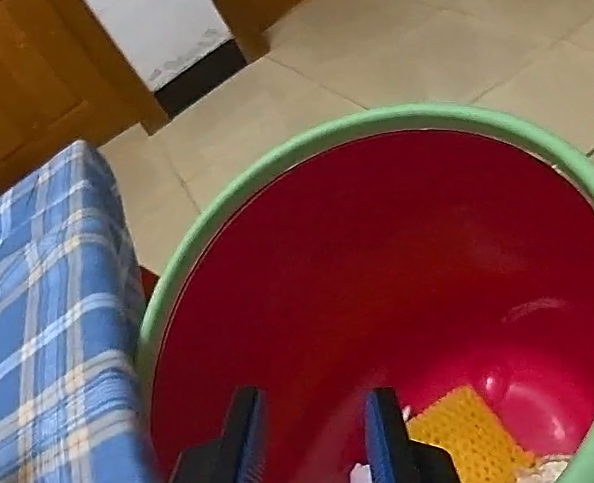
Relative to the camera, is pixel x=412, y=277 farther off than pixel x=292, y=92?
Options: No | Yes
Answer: No
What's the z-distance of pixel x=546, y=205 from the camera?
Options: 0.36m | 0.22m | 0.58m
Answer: 0.22m
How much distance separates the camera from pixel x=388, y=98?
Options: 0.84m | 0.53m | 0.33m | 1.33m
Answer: 1.33m
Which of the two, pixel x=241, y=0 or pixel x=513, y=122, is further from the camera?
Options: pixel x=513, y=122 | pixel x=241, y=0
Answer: pixel x=241, y=0
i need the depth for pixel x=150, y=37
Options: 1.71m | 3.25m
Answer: 1.71m
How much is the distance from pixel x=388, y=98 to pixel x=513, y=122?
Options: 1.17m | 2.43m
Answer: 1.17m
